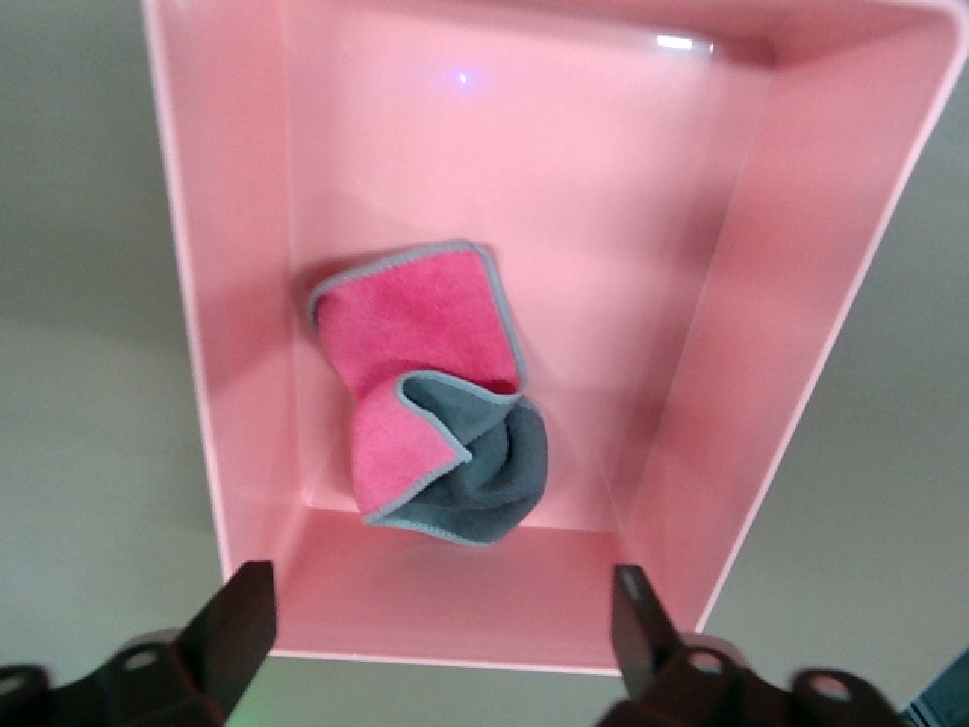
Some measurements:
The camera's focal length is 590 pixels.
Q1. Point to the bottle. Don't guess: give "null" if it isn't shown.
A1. null

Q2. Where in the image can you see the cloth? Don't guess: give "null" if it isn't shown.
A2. (433, 433)

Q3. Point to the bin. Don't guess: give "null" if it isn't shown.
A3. (227, 303)

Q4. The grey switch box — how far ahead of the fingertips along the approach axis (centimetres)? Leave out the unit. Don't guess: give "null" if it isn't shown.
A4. null

